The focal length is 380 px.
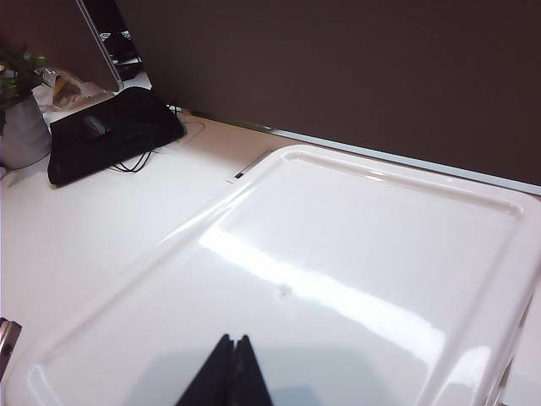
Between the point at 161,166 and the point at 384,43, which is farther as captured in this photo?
the point at 161,166

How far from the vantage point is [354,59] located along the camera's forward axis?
1.675ft

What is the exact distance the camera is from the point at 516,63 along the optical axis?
0.386 meters

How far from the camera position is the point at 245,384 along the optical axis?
3.11 inches

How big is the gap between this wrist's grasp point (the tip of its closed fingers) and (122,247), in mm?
544

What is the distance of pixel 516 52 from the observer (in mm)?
379

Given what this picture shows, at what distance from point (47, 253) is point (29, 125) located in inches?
15.82

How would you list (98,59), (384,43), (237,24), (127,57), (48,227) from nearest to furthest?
(384,43)
(237,24)
(48,227)
(98,59)
(127,57)

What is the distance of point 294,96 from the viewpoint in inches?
24.90

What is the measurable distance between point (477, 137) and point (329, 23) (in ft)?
0.770

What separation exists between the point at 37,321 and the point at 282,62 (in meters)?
0.505

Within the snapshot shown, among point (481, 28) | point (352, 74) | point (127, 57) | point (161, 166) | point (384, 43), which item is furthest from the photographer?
point (127, 57)

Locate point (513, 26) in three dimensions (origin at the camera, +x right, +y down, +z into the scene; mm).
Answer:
(228, -167, 367)

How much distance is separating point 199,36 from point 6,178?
22.54 inches

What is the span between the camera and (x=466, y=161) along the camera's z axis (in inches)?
19.63

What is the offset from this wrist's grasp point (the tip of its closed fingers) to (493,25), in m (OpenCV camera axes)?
(0.223, -0.210, 0.283)

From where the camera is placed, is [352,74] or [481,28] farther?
[352,74]

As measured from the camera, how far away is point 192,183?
2.247ft

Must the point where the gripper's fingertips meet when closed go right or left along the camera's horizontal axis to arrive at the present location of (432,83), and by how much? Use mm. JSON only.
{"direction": "right", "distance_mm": 196}

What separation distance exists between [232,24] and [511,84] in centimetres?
42.1

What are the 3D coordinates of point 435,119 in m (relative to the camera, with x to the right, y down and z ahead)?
(0.203, -0.104, 0.487)

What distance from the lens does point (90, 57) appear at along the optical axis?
1.091 meters

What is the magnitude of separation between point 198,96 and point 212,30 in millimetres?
188

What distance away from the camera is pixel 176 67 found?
2.682 ft

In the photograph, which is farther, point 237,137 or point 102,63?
point 102,63

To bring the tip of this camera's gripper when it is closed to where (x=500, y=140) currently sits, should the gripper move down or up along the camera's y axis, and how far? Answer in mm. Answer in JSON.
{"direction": "up", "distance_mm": 108}

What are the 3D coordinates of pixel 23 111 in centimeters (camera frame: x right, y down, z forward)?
(-55.4, -19.9, 84.8)
